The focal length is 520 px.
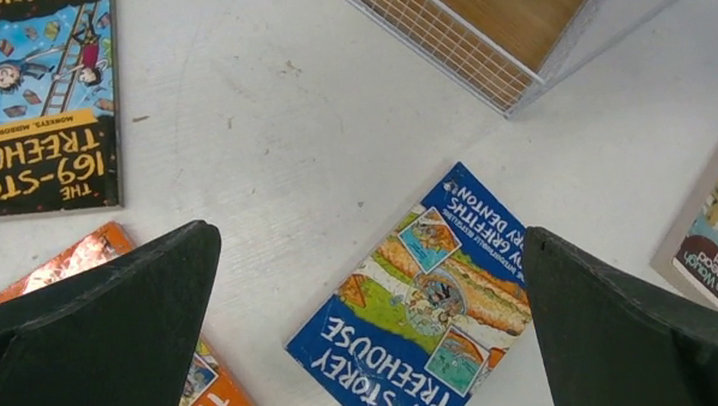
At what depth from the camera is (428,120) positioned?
0.45 meters

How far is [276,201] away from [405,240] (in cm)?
10.6

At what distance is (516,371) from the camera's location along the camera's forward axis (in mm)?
425

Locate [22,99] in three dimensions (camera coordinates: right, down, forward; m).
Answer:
(-0.241, -0.075, 0.379)

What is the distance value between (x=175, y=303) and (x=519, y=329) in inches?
13.25

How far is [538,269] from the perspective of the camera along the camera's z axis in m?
0.13

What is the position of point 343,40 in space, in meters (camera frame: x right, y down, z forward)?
(-0.013, -0.142, 0.447)

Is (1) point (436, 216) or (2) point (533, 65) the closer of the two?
(1) point (436, 216)

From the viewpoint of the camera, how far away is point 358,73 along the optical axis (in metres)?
0.45

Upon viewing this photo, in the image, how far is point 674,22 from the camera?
50.7 cm

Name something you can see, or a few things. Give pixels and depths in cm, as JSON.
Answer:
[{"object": "blue book", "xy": [425, 309], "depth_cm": 39.6}, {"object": "dark black-and-blue book", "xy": [11, 87], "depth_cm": 37.9}]

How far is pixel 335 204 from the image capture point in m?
0.42

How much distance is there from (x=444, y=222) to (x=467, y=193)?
0.03m

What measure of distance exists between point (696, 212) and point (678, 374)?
45.9 centimetres

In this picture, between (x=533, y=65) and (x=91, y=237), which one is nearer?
(x=91, y=237)

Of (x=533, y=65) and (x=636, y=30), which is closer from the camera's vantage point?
(x=533, y=65)

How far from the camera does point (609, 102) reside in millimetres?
479

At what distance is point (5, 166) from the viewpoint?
0.37 m
